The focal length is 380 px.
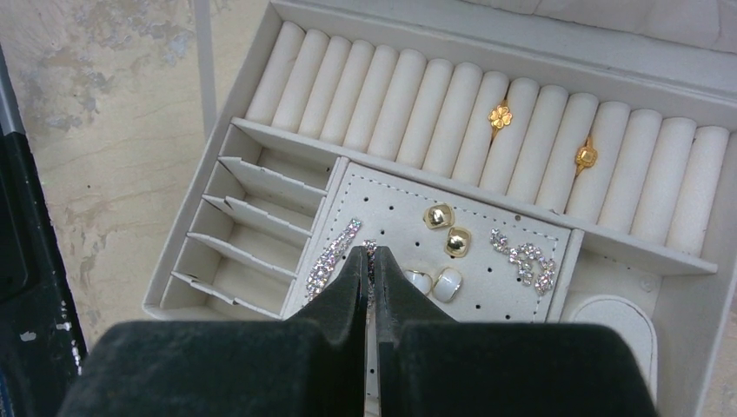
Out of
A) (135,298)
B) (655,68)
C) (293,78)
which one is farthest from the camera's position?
(135,298)

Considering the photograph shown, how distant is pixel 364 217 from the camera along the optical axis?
0.17 m

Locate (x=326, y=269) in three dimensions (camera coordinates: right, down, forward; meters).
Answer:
(-0.022, 0.024, 0.168)

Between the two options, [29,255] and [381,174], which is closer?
[381,174]

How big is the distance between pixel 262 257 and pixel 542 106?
0.16 m

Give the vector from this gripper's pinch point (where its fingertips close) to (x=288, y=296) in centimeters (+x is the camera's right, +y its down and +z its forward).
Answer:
(-3.7, 2.2, 2.0)

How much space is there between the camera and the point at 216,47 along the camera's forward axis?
0.956 ft

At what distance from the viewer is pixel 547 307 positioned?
0.15 metres

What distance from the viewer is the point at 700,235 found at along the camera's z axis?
0.15m

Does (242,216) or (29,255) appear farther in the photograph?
(29,255)

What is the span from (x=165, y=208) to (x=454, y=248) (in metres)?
0.22

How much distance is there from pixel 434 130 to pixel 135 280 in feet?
0.78

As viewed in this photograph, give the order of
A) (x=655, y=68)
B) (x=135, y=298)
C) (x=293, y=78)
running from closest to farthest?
(x=655, y=68)
(x=293, y=78)
(x=135, y=298)

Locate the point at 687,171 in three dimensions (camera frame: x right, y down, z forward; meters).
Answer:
(0.133, -0.019, 0.160)

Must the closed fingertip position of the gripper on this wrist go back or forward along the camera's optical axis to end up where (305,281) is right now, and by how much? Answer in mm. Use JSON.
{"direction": "forward", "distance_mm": 19}

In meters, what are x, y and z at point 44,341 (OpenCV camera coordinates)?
(-0.242, 0.093, 0.273)

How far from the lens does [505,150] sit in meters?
0.17

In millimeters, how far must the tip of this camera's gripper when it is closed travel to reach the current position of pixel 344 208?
32

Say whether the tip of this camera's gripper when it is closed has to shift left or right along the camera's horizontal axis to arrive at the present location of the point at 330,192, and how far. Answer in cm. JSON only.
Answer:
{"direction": "left", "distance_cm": 1.9}

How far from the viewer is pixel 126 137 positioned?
292 mm

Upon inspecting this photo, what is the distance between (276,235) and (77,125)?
0.755 feet

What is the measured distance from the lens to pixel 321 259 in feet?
0.55

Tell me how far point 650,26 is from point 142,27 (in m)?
0.35

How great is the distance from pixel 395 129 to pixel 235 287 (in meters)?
0.12

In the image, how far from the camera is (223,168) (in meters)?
0.19

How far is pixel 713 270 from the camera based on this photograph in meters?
0.14

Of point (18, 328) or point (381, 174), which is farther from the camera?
point (18, 328)
